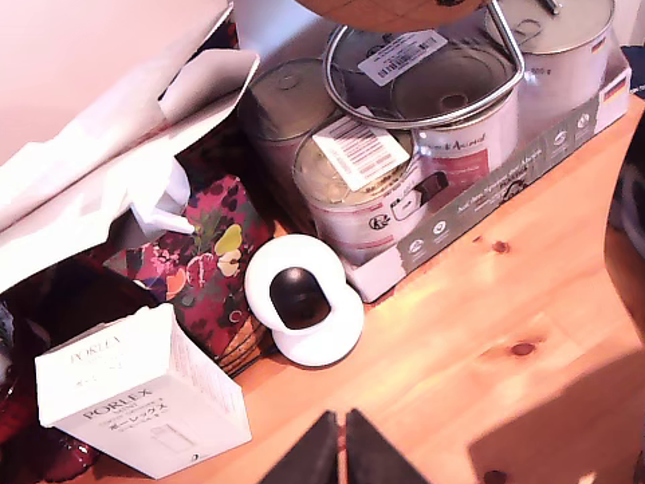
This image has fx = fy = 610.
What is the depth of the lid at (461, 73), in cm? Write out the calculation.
True size: about 9.1 cm
Edges: (397, 109), (498, 53)
Size in pixels = sqrt((498 - 397)^2 + (109 - 53)^2) = 115 px
Distance = focal length * true size / size in pixels = 610 * 9.1 / 115 = 48.3 cm
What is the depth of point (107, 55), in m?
0.550
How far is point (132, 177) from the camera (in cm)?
40.9
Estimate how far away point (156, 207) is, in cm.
41.6
